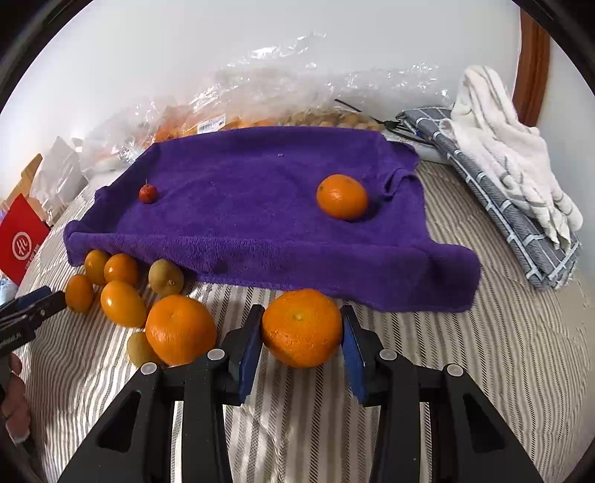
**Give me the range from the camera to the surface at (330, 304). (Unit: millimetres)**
107mm

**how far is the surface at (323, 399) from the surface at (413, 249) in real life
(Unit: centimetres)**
9.8cm

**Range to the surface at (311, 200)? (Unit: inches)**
8.1in

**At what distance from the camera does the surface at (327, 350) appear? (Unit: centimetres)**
9.6cm

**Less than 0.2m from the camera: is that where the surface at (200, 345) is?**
Yes

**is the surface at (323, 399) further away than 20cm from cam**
No

